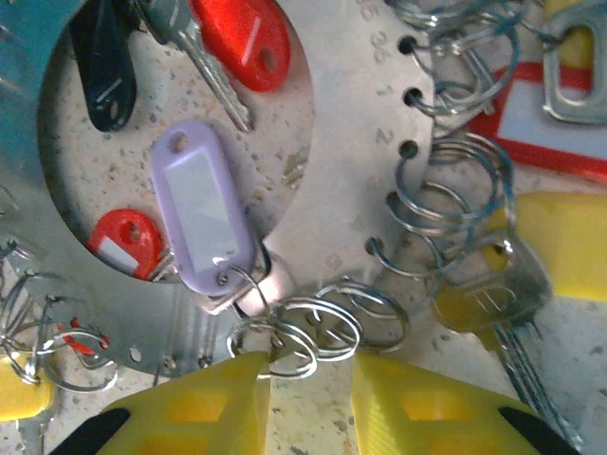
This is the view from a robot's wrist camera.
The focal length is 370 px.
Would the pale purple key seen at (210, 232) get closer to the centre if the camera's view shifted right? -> No.
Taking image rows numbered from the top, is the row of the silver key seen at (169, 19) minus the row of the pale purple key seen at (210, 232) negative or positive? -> Negative.
